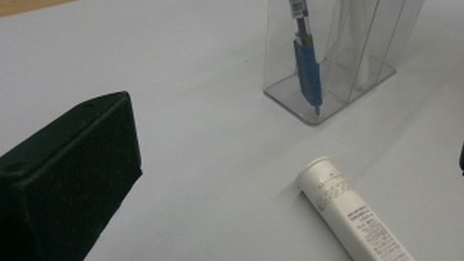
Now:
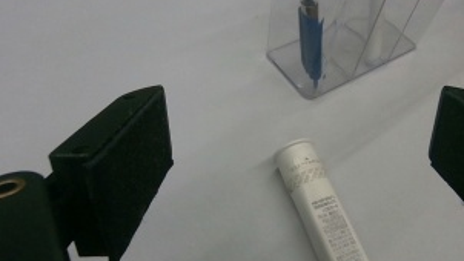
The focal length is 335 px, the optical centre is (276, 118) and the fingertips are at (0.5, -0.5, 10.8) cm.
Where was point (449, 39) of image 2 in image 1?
[421, 63]
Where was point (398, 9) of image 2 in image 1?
[380, 37]
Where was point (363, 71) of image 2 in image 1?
[356, 96]
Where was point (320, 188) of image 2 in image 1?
[351, 199]
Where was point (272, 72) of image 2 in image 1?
[272, 106]
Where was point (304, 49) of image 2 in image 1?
[304, 78]
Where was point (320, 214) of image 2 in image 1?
[358, 224]
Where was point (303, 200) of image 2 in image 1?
[338, 215]
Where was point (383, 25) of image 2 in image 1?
[370, 51]
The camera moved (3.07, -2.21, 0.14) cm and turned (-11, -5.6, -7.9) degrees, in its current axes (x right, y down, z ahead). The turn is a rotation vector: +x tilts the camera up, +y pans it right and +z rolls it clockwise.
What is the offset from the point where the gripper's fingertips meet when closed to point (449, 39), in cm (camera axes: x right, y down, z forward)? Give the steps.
Same point in image 1: (421, 63)
Lens distortion: small
Without the rotation = (421, 63) rotated by (11, 5.6, 7.9) degrees = (482, 15)
Disparity in x = 482 - 449 = 33 px
Pixels from centre = 482 - 276 = 206 px
Depth = (focal length · move right - pixels from centre · move ahead) / disparity = (335 · 3.07 - 206 · 0.14) / 33 = (1028.45 - 28.84) / 33 = 999.61 / 33 = 30.3 cm
Right of the camera ≈ 15.8 cm
Down from the camera ≈ -7.3 cm
From the fingertips = (right, down, depth) - fingertips = (15.8, -7.3, 30.3) - (0.5, -0.5, 10.8) = (15.3, -6.8, 19.5) cm
Between the fingers? no
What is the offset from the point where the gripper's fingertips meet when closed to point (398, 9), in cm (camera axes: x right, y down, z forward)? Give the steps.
Same point in image 1: (380, 37)
Lens distortion: small
Without the rotation = (380, 37) rotated by (11, 5.6, 7.9) degrees = (442, -20)
Disparity in x = 442 - 398 = 44 px
Pixels from centre = 442 - 276 = 166 px
Depth = (focal length · move right - pixels from centre · move ahead) / disparity = (335 · 3.07 - 166 · 0.14) / 44 = (1028.45 - 23.24) / 44 = 1005.21 / 44 = 22.8 cm
Right of the camera = (x - centre x) · depth / focal length = (398 - 276) · 22.8 / 335 = 8.3 cm
Down from the camera = (y - centre y) · depth / focal length = (9 - 118) · 22.8 / 335 = -7.4 cm
From the fingertips = (right, down, depth) - fingertips = (8.3, -7.4, 22.8) - (0.5, -0.5, 10.8) = (7.8, -6.9, 12.0) cm
Between the fingers? no
